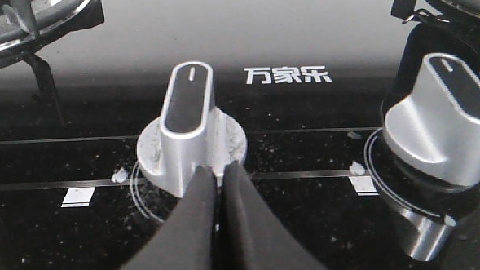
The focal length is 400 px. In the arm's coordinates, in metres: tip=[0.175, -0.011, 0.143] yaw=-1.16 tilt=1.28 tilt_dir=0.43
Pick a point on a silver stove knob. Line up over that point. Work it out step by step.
Silver stove knob: pixel (189, 126)
Where the gripper would land: (220, 260)
Gap right in the picture ≈ -0.009 m
Gap up in the picture ≈ 0.022 m
Picture right, in the arm's axes = (cos(yaw), sin(yaw)) = (cos(-1.16), sin(-1.16)) = (0.399, -0.917)
Picture up, in the arm's axes = (-sin(yaw), cos(yaw)) = (0.917, 0.399)
Move = gap right * picture right + gap up * picture up = -0.009 * (0.399, -0.917) + 0.022 * (0.917, 0.399) = (0.017, 0.017) m
New position = tip + move = (0.175, -0.011) + (0.017, 0.017) = (0.192, 0.006) m
Length of the move = sqrt(0.017^2 + 0.017^2) = 0.024 m
Lined up to begin with (within 0.02 m)? 0.024 >= 0.02, so no
